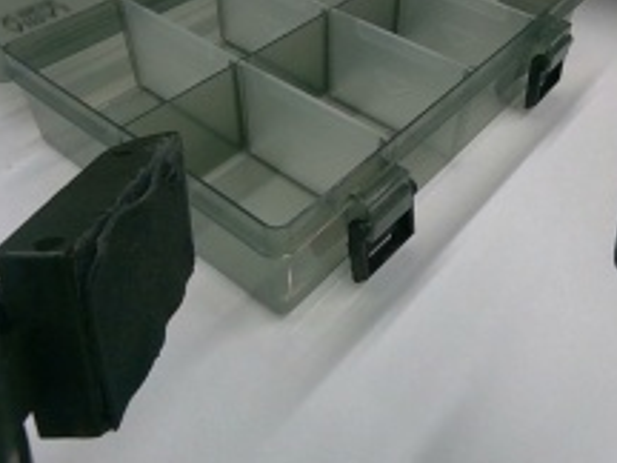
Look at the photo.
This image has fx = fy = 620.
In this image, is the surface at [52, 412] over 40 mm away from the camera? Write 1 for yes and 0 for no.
1
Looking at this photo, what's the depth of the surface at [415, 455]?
I'd say 16.2 cm.
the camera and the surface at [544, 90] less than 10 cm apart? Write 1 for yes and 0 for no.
0
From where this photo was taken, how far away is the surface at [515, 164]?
About 23.6 cm from the camera.
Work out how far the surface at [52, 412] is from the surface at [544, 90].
About 23.4 cm apart.
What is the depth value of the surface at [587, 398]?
Approximately 17.1 cm.
